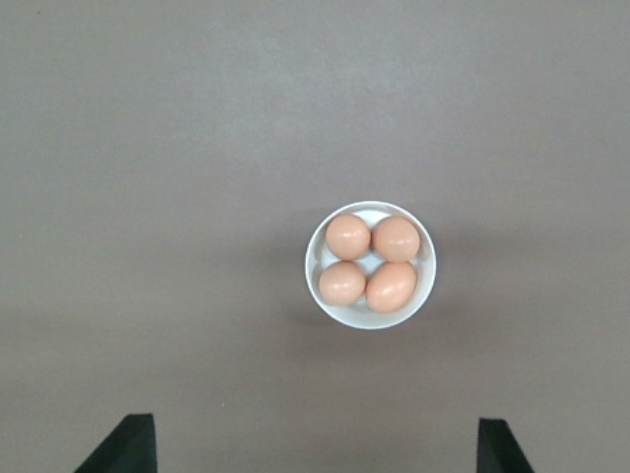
Operator: Would placing the topmost egg at pixel (348, 231) require less free space than placing the white bowl at pixel (358, 316)?
A) no
B) yes
Robot: B)
Operator: If you resized a life-size image of the white bowl at pixel (358, 316) to match the actual dimensions of the topmost egg at pixel (348, 231), would you be shrinking it?
A) no
B) yes
Robot: B)
